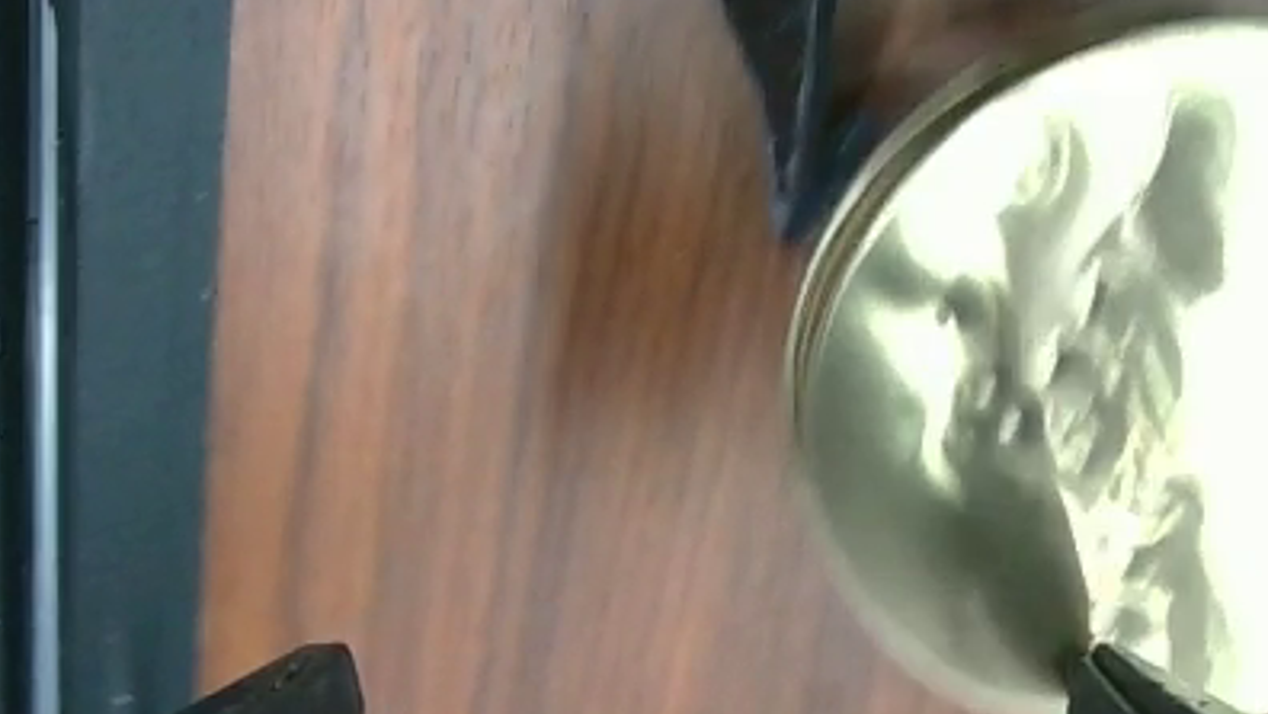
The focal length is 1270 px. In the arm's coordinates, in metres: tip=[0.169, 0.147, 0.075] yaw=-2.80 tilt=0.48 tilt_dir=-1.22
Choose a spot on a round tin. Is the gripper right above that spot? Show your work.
Round tin: at (1173, 357)
Going straight down, the gripper lands at: (711, 462)
Offset right in the image ~ 0.050 m
Offset up in the image ~ 0.039 m
Image right, in the arm's axes = (cos(yaw), sin(yaw)) = (cos(-2.80), sin(-2.80)) = (-0.942, -0.335)
Image up, in the arm's axes = (-sin(yaw), cos(yaw)) = (0.335, -0.942)
Move = offset right * image right + offset up * image up = 0.050 * (-0.942, -0.335) + 0.039 * (0.335, -0.942) = (-0.034, -0.053) m
New position = tip + move = (0.169, 0.147) + (-0.034, -0.053) = (0.135, 0.094) m
Distance to move = sqrt((-0.034)**2 + (-0.053)**2) = 0.063 m
Lined up (within 0.02 m)? 0.063 >= 0.02, so no
